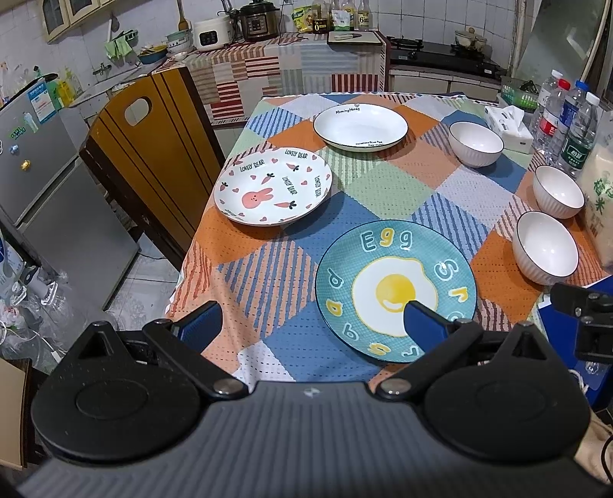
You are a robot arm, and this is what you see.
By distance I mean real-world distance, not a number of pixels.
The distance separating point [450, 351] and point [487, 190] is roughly 19.3 in.
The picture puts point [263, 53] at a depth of 49.2 in.
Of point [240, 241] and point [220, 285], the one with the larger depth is point [240, 241].
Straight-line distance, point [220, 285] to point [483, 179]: 19.6 in.
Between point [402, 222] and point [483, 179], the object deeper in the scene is point [483, 179].
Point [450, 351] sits 2.9 in from the camera.
